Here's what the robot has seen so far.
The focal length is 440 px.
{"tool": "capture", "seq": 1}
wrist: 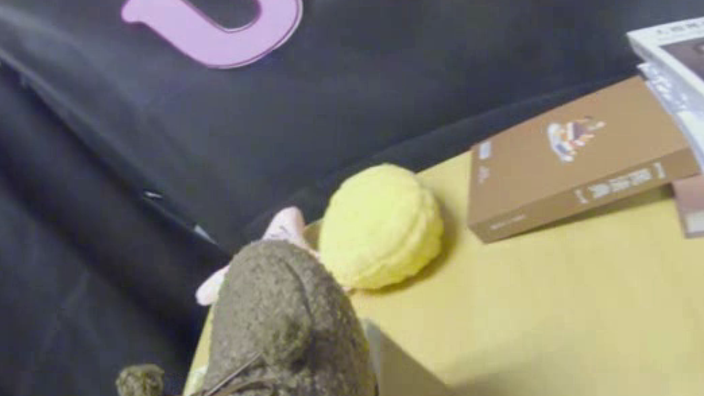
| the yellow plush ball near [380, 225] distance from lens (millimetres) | 487 |
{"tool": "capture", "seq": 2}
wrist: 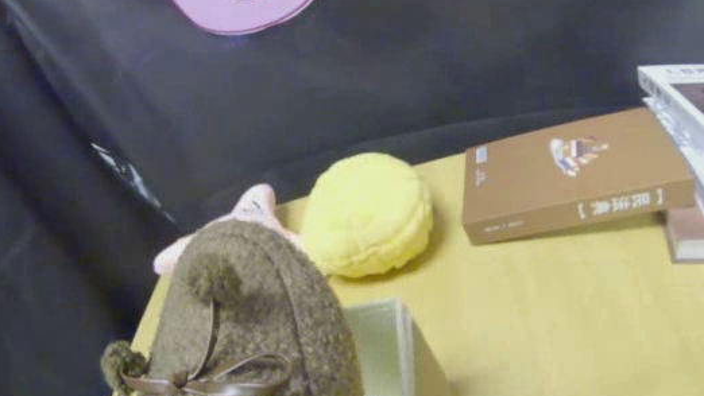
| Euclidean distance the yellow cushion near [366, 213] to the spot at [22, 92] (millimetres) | 731 |
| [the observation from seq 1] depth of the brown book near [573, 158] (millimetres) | 439 |
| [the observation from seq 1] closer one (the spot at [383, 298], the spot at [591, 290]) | spot at [591, 290] |
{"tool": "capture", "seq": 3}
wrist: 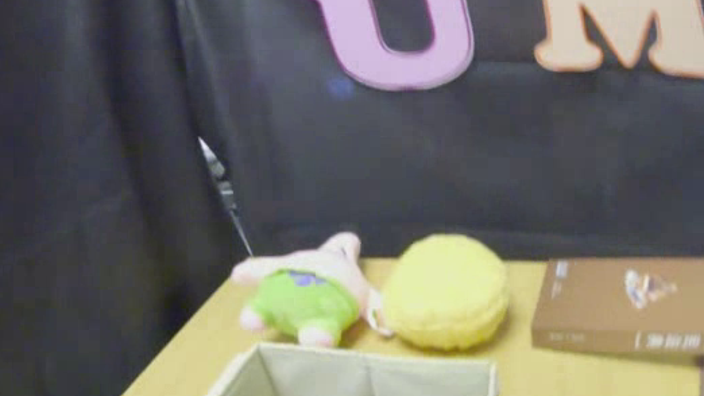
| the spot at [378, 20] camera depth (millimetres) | 779 |
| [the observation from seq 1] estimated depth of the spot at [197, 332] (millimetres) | 842 |
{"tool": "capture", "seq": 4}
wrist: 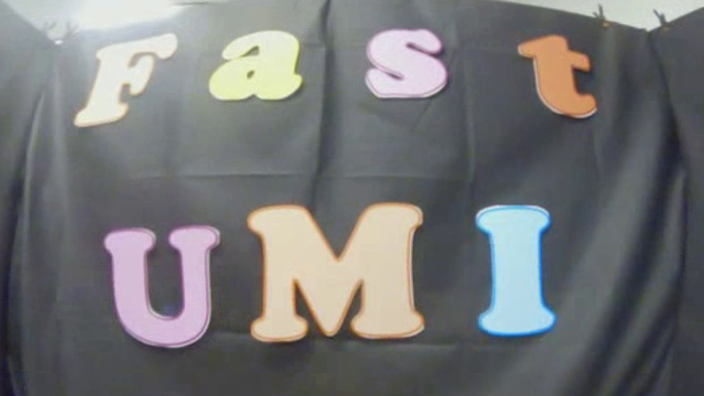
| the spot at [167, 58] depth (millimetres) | 1128 |
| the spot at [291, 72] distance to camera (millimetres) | 1072 |
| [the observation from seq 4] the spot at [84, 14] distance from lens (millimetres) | 1252 |
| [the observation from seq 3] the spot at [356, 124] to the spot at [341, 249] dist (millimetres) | 340 |
